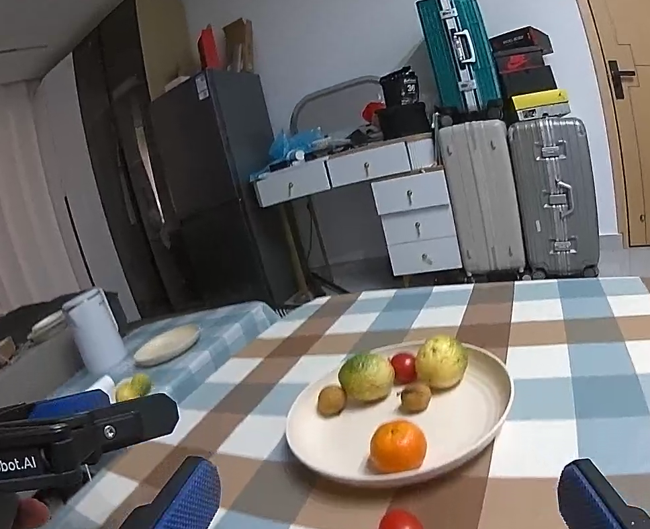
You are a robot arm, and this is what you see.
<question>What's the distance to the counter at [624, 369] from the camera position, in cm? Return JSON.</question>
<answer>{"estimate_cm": 29.9}</answer>
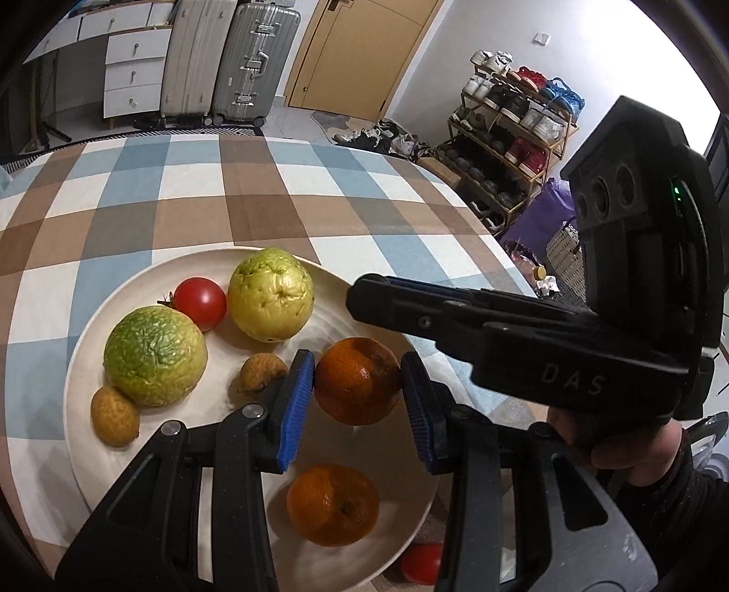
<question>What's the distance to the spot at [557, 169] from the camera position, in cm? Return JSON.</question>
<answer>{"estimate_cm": 118.7}</answer>
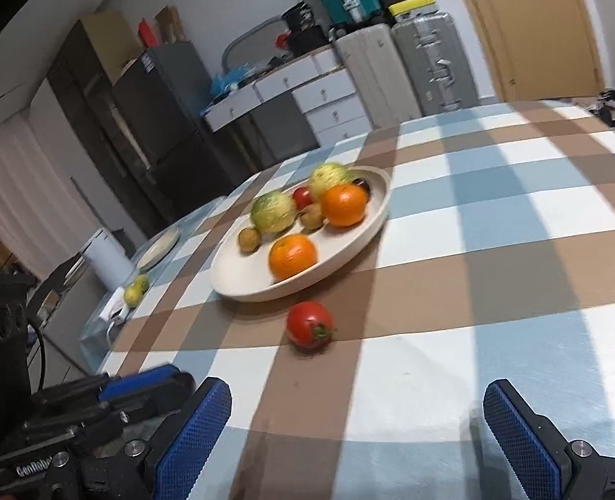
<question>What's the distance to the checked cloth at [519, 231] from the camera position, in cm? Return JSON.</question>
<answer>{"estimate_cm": 18.2}</answer>
